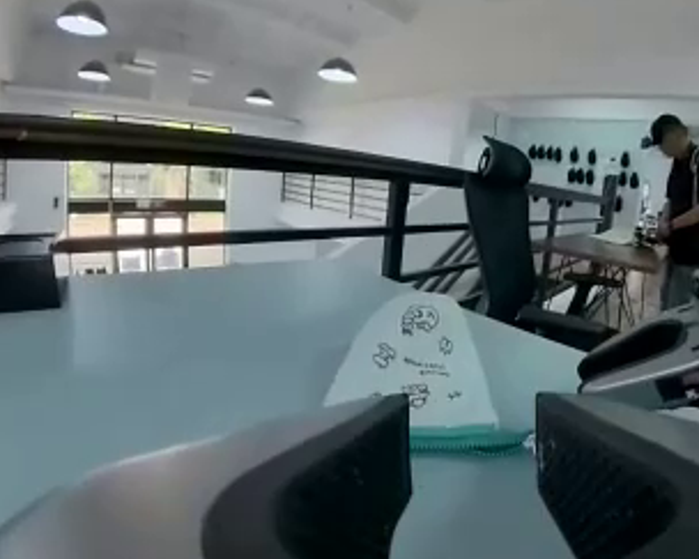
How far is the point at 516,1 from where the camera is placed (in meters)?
3.338

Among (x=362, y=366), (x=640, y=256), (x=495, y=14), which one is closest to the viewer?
(x=362, y=366)

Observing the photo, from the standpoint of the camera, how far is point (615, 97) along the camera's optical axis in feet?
8.674

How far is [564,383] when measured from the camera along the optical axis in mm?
344

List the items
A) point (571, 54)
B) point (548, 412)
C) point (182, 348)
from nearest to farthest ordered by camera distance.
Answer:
1. point (548, 412)
2. point (182, 348)
3. point (571, 54)

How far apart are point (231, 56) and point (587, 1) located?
5959mm

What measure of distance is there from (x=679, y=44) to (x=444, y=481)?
4316 millimetres

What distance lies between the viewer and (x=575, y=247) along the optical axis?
1519 millimetres

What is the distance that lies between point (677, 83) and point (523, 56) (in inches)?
77.67

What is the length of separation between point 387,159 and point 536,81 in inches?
144.38

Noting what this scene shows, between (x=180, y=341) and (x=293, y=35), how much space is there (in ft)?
20.967

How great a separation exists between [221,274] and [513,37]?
4695 millimetres

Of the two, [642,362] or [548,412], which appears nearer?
[548,412]

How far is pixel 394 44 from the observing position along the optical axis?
16.708 feet

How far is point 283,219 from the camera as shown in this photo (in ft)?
26.006

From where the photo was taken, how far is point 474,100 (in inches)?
179.47

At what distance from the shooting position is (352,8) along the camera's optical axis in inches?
175.96

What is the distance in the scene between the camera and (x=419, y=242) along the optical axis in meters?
3.133

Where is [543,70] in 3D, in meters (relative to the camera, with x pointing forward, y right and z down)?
(3.231, 2.176, -2.533)

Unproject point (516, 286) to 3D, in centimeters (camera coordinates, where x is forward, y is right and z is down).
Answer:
(115.8, 58.8, 3.7)

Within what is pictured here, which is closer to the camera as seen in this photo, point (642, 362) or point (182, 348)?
point (642, 362)

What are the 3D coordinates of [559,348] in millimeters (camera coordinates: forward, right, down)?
(423, 282, 106)

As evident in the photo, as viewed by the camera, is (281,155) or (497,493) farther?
(281,155)
